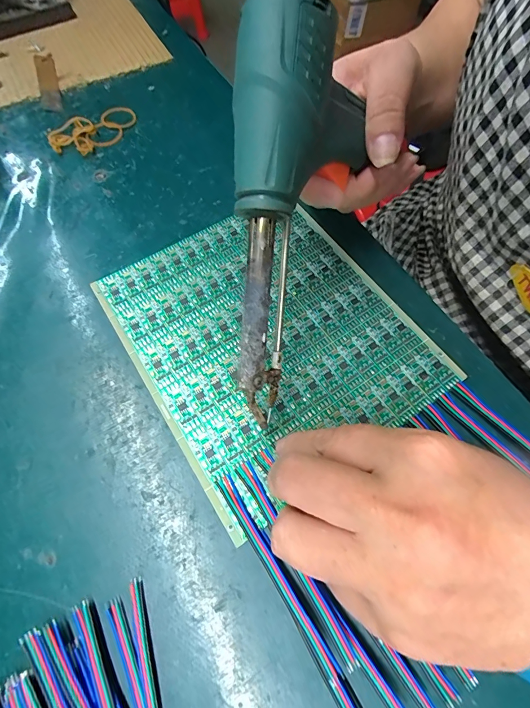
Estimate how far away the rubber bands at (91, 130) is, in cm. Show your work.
Edge pixels: (52, 148), (135, 113)
Real size ≈ 8.0 cm
Size in the image = sqrt((135 - 52)^2 + (148 - 113)^2) = 90 px
Focal length ≈ 350 px
Distance = focal length * real size / size in the image = 350 * 8.0 / 90 = 31.1 cm
